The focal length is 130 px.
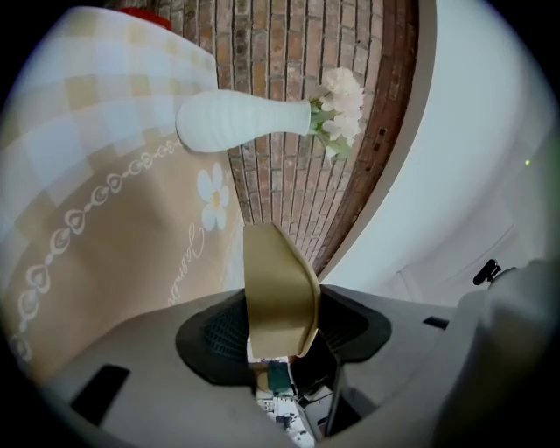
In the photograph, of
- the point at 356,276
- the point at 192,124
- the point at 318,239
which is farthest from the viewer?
the point at 356,276

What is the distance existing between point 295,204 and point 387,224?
1.960 ft

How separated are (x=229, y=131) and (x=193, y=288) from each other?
0.889 ft

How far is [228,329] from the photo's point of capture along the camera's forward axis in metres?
0.059

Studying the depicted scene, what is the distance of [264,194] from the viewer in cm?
68.1

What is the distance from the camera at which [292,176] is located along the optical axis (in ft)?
2.004

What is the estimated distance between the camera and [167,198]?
5.90 inches

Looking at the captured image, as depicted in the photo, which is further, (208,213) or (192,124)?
(208,213)

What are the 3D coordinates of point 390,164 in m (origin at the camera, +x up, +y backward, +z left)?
(0.270, -0.481, -0.508)

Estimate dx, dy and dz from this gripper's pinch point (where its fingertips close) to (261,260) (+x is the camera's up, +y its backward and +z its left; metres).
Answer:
(0.027, 0.021, 0.022)

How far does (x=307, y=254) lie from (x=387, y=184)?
0.859 meters

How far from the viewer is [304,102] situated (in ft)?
0.497

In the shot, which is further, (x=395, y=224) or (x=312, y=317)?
(x=395, y=224)

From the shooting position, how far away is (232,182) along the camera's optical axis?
0.440 m

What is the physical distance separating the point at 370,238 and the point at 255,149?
0.882 m

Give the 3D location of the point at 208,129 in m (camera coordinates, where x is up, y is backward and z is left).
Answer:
(0.135, -0.156, 0.107)

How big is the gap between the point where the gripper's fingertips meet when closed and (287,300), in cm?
3.7

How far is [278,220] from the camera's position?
0.836 m

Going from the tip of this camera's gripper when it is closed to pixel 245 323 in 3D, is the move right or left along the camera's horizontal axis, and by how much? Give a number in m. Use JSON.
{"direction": "left", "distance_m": 0.033}

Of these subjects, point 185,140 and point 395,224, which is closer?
point 185,140

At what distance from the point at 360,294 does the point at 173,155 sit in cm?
26.6

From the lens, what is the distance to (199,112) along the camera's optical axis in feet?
0.444

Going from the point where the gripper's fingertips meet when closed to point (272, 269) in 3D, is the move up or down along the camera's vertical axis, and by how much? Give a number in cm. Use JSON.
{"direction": "up", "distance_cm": 2.2}

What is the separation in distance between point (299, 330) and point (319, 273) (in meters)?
1.670

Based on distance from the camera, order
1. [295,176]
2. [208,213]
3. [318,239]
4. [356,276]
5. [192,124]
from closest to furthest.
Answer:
[192,124] < [208,213] < [295,176] < [318,239] < [356,276]

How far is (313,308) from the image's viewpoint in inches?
2.87

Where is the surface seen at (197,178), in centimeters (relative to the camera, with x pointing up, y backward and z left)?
(8.5, -22.4, 16.3)
